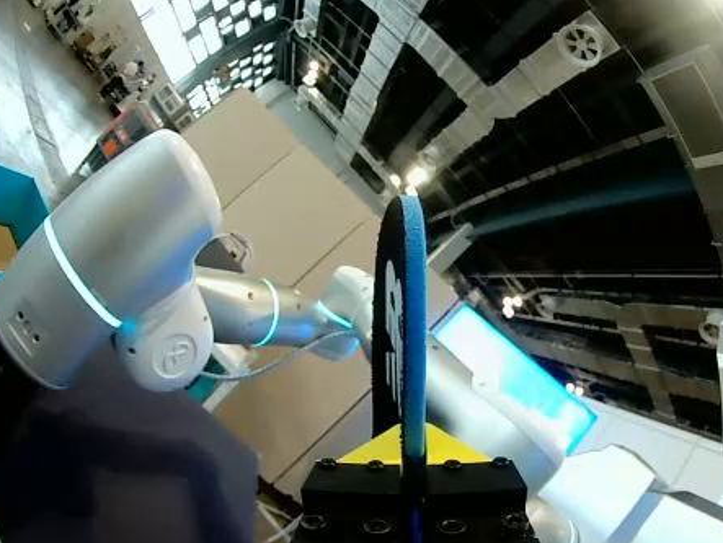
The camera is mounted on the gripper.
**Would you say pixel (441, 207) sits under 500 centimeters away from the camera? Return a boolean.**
False

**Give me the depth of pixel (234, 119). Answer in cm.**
About 233.5 centimeters.

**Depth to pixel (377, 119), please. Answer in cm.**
About 718.3 centimeters.

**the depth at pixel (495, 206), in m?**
About 6.318 meters.

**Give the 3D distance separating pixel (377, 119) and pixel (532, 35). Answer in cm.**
About 425.6 centimeters.

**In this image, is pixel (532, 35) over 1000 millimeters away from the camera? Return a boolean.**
True

